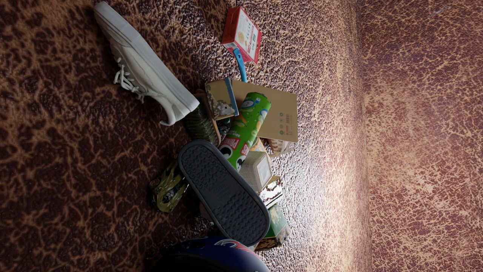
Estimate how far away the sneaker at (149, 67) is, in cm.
62.0
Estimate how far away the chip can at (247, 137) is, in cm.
83.8
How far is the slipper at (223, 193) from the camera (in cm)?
73.7
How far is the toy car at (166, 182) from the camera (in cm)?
71.8
